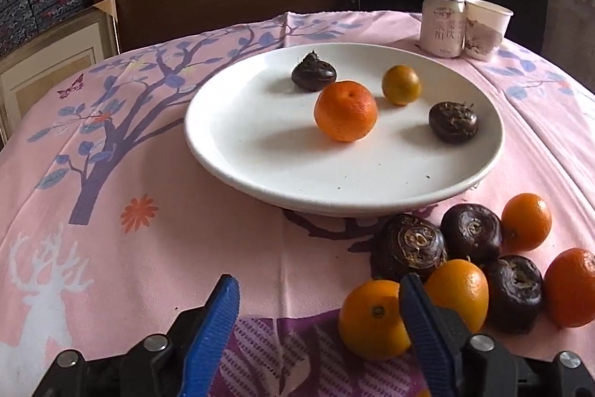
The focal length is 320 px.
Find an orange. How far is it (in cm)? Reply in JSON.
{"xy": [346, 107], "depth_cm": 22.0}
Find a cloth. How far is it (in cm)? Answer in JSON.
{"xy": [96, 229], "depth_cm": 19.5}
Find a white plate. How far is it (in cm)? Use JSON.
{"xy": [251, 128], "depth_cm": 25.8}
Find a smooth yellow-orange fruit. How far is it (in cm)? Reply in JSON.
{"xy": [458, 285], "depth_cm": 13.0}
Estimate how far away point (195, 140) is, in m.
0.20
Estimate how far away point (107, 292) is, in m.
0.16
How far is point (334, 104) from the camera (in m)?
0.22
